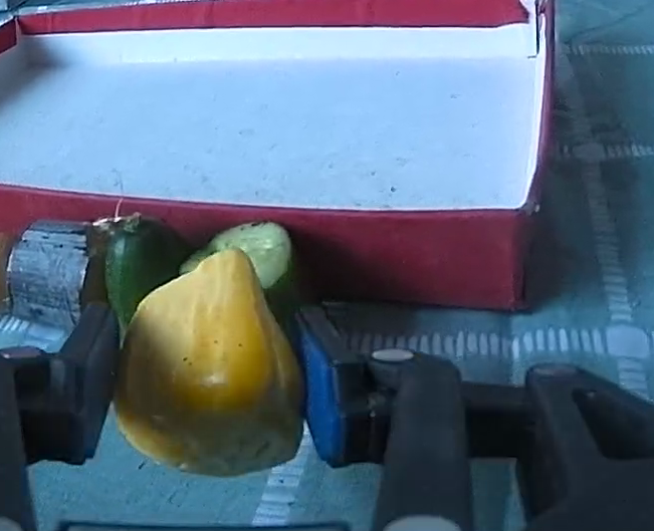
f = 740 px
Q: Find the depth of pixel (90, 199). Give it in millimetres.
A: about 228 mm
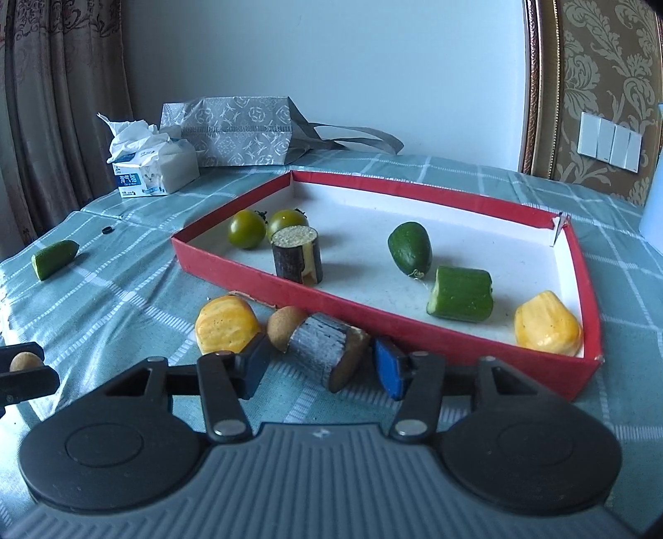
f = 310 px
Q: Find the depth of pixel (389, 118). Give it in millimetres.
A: about 650 mm
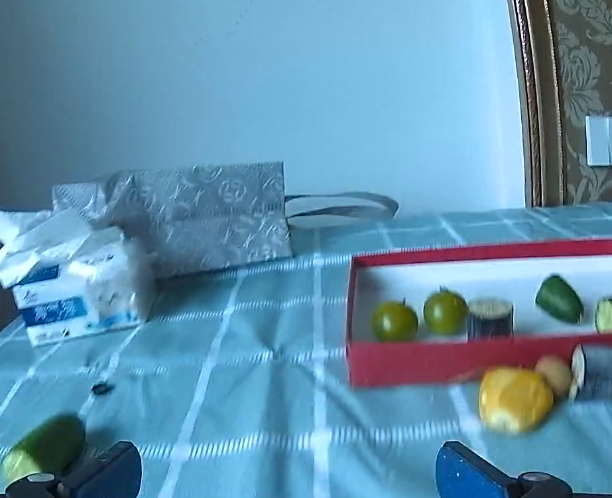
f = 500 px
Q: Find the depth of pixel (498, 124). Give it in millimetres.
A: about 837 mm
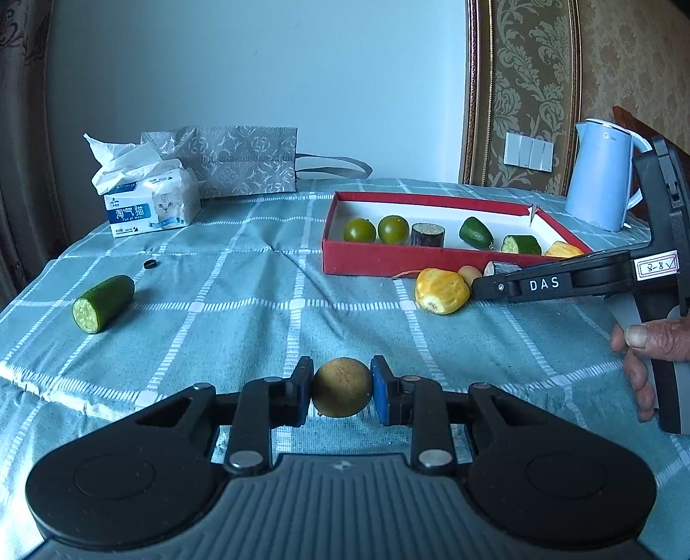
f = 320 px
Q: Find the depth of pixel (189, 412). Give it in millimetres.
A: about 75 mm
